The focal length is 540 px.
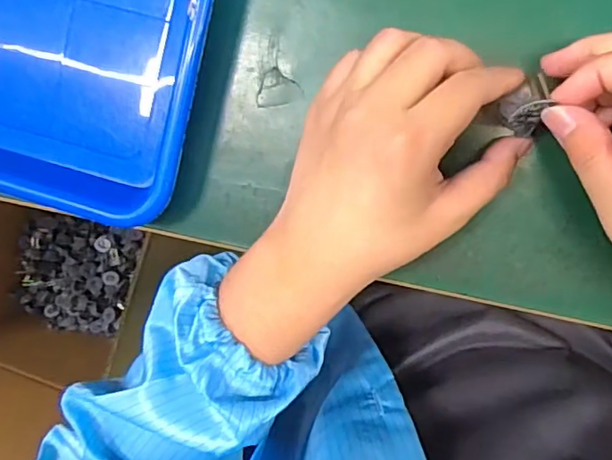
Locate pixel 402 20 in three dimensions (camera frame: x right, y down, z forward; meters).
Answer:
(0.056, -0.122, 0.304)

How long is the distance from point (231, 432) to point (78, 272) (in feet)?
2.972

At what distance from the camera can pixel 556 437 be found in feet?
0.992

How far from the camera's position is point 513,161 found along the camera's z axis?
275 millimetres

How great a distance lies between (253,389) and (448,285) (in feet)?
0.395

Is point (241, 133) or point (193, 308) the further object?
point (241, 133)

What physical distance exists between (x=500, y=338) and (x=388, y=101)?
210 millimetres

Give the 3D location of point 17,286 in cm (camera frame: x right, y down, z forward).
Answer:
(-56.6, 10.7, 115.4)

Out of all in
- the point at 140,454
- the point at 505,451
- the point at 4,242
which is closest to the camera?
the point at 505,451

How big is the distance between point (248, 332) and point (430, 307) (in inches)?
6.92

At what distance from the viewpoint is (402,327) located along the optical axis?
16.26 inches

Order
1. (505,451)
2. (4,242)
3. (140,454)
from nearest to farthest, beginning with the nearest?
(505,451)
(140,454)
(4,242)

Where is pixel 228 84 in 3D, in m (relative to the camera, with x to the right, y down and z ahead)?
(-0.046, -0.087, 0.325)

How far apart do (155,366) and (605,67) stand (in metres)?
0.263

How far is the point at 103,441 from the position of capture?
321 mm

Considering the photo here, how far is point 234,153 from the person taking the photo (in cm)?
33.2

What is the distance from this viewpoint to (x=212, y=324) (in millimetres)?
293

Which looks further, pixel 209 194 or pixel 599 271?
pixel 209 194

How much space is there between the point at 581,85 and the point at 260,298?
0.185 meters

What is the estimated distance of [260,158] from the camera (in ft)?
1.079

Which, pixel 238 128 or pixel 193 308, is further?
pixel 238 128

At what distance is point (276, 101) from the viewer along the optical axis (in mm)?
320

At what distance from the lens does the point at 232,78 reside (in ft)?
1.065
